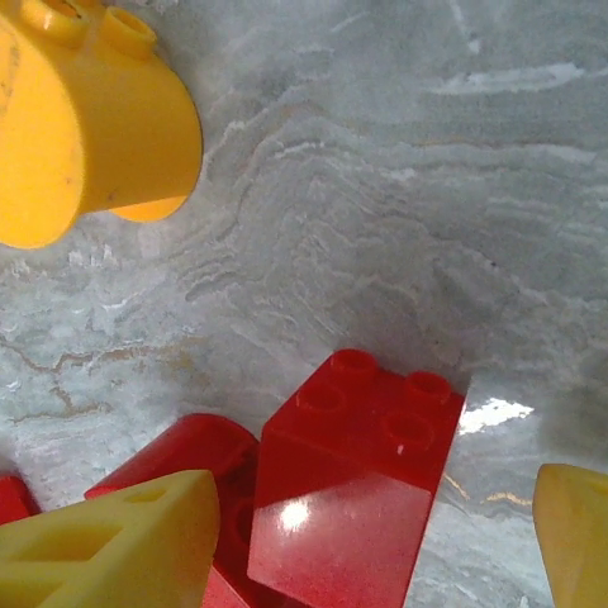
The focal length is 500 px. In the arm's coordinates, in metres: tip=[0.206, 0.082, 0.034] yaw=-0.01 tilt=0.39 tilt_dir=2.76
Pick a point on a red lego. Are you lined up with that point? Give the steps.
Red lego: pixel (357, 469)
Going straight down, the gripper lands at: (377, 491)
Offset right in the image ≈ 0.000 m
Offset up in the image ≈ 0.011 m
Image right, in the arm's axes = (cos(yaw), sin(yaw)) = (cos(-0.01), sin(-0.01)) = (1.000, -0.010)
Image up, in the arm's axes = (-sin(yaw), cos(yaw)) = (0.010, 1.000)
Move = offset right × image right + offset up × image up = 0.000 × (1.000, -0.010) + 0.011 × (0.010, 1.000) = (0.000, 0.011) m
Goal = tip + move = (0.206, 0.082) + (0.000, 0.011) = (0.206, 0.093) m
Length of the move = √(0.000² + 0.011²) = 0.011 m
Lined up (within 0.02 m)? 0.011 < 0.02, so yes
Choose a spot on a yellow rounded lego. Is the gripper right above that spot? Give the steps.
Yellow rounded lego: pixel (77, 126)
Going straight down, the gripper lands at: (377, 491)
Offset right in the image ≈ -0.046 m
Offset up in the image ≈ 0.067 m
Image right, in the arm's axes = (cos(yaw), sin(yaw)) = (cos(-0.01), sin(-0.01)) = (1.000, -0.010)
Image up, in the arm's axes = (-sin(yaw), cos(yaw)) = (0.010, 1.000)
Move = offset right × image right + offset up × image up = -0.046 × (1.000, -0.010) + 0.067 × (0.010, 1.000) = (-0.045, 0.067) m
Goal = tip + move = (0.206, 0.082) + (-0.045, 0.067) = (0.161, 0.149) m
Length of the move = √((-0.045)² + 0.067²) = 0.081 m
Lined up (within 0.02 m)? 0.081 ≥ 0.02, so no
